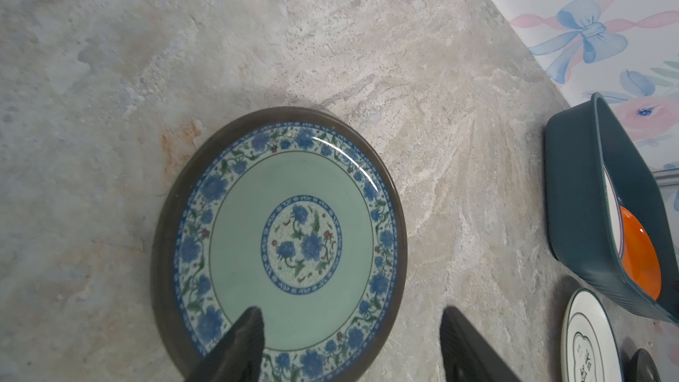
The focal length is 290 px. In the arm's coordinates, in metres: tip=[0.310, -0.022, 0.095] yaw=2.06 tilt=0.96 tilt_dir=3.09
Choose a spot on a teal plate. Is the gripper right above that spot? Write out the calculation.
Teal plate: at (280, 233)
Spot straight below the gripper: (268, 292)
Offset right in the picture ≈ 0.004 m
Offset up in the picture ≈ 0.029 m
Picture right, in the arm's axes = (cos(yaw), sin(yaw)) = (cos(2.06), sin(2.06)) = (-0.470, 0.883)
Picture up, in the arm's axes = (-sin(yaw), cos(yaw)) = (-0.883, -0.470)
Move = offset right × picture right + offset up × picture up = 0.004 × (-0.470, 0.883) + 0.029 × (-0.883, -0.470) = (-0.027, -0.010) m
Target = tip + move = (0.310, -0.022) + (-0.027, -0.010) = (0.283, -0.032) m
Distance to move = √((-0.027)² + (-0.010)²) = 0.029 m
Lined up (within 0.02 m)? 0.029 ≥ 0.02, so no
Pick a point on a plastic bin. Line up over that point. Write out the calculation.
Plastic bin: at (587, 139)
Spot straight below the gripper: (268, 292)
Offset right in the picture ≈ 0.381 m
Offset up in the picture ≈ 0.147 m
Picture right, in the arm's axes = (cos(yaw), sin(yaw)) = (cos(2.06), sin(2.06)) = (-0.470, 0.883)
Picture up, in the arm's axes = (-sin(yaw), cos(yaw)) = (-0.883, -0.470)
Move = offset right × picture right + offset up × picture up = 0.381 × (-0.470, 0.883) + 0.147 × (-0.883, -0.470) = (-0.309, 0.267) m
Target = tip + move = (0.310, -0.022) + (-0.309, 0.267) = (0.001, 0.245) m
Distance to move = √((-0.309)² + 0.267²) = 0.408 m
Lined up before moving (within 0.02 m)? 0.408 ≥ 0.02, so no
